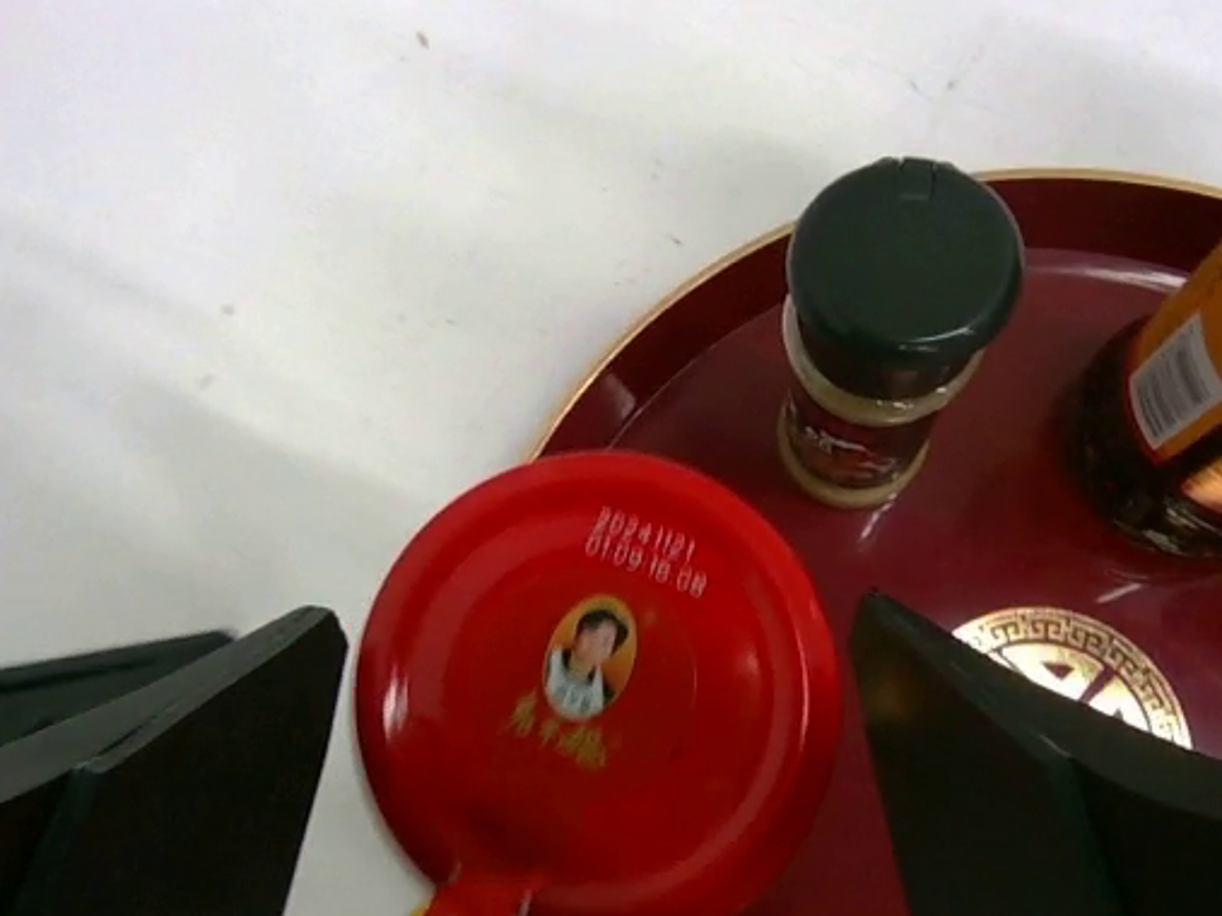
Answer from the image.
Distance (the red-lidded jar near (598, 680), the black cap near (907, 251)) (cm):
9.6
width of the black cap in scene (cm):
4.0
